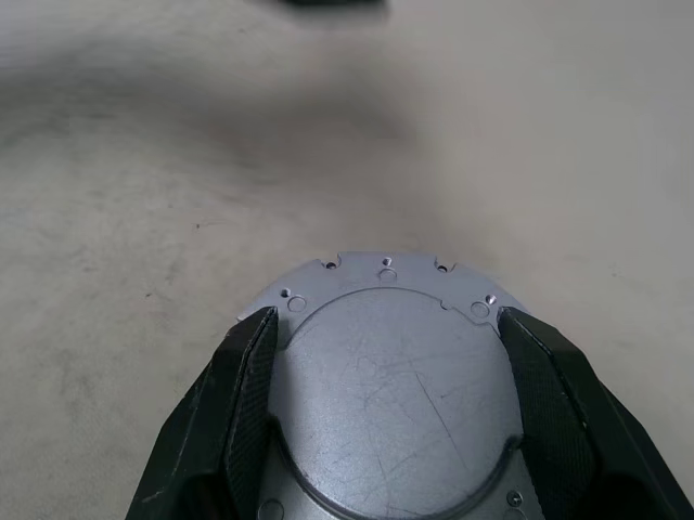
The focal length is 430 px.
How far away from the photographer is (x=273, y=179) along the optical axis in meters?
0.17

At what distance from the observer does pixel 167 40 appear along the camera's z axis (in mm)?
229

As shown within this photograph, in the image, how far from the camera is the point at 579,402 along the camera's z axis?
0.228 feet

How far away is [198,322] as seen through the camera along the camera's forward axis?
0.429 feet

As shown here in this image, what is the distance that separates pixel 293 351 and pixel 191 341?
0.04 meters

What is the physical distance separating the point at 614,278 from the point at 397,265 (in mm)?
89

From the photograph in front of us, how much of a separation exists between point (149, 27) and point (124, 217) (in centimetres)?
14.1

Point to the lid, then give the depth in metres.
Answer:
[397,374], 0.094 metres

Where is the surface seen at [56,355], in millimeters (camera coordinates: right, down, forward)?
(-81, 29, 121)

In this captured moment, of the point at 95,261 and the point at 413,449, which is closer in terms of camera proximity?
the point at 413,449

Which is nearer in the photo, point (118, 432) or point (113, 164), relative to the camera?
point (118, 432)

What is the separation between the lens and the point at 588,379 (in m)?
0.07

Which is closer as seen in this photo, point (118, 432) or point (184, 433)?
point (184, 433)

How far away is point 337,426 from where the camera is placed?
0.09m

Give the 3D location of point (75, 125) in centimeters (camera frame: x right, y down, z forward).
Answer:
(-11.5, -5.7, 18.4)

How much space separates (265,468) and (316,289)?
0.144 feet

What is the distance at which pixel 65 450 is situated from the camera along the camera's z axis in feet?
0.35

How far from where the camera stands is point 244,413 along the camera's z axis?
7.3 centimetres
